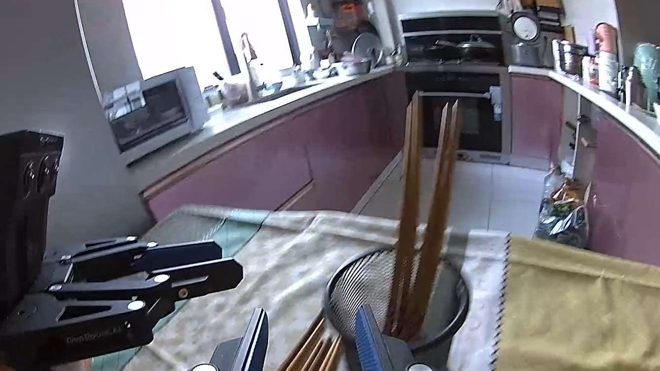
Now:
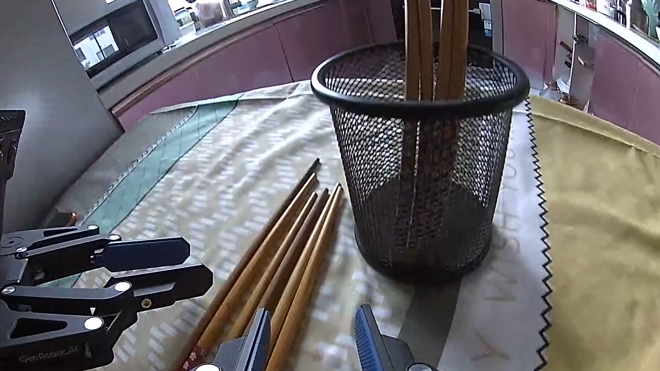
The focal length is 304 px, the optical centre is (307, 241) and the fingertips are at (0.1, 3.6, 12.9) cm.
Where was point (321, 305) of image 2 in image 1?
out of view
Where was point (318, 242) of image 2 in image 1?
out of view
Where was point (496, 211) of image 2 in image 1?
[455, 361]
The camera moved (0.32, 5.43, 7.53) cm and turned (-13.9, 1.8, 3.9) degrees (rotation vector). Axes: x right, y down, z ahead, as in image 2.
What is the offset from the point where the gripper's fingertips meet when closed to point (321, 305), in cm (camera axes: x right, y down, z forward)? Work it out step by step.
Same point in image 1: out of view, so can't triangulate
Estimated depth ≈ 15.3 cm
Right of the camera = (x − centre x) × depth / focal length = (321 − 307) × 15.3 / 304 = 0.7 cm
Down from the camera = (y − centre y) × depth / focal length = (305 − 241) × 15.3 / 304 = 3.2 cm
Offset = (right, down, depth) − fingertips = (0.7, 3.2, 15.3) − (0.1, 3.6, 12.9) = (0.6, -0.4, 2.4) cm
Is that point where the fingertips would close? no
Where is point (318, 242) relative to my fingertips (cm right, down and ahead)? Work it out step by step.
Same point in image 1: out of view, so can't triangulate
Estimated depth ≈ 17.5 cm
Right of the camera = (x − centre x) × depth / focal length = (318 − 307) × 17.5 / 304 = 0.6 cm
Down from the camera = (y − centre y) × depth / focal length = (242 − 241) × 17.5 / 304 = 0.1 cm
Offset = (right, down, depth) − fingertips = (0.6, 0.1, 17.5) − (0.1, 3.6, 12.9) = (0.5, -3.5, 4.6) cm
Is that point where the fingertips would close? no
